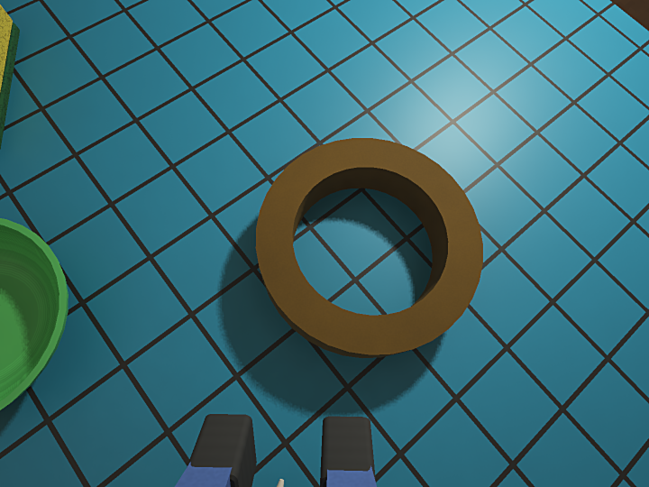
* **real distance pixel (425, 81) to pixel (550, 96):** 8.2 cm
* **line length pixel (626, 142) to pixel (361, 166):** 17.9 cm
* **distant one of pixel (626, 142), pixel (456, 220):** pixel (626, 142)
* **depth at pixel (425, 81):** 26.0 cm
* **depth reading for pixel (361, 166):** 20.9 cm
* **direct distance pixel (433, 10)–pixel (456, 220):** 16.8 cm
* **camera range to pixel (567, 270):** 22.5 cm
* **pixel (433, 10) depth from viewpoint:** 28.1 cm
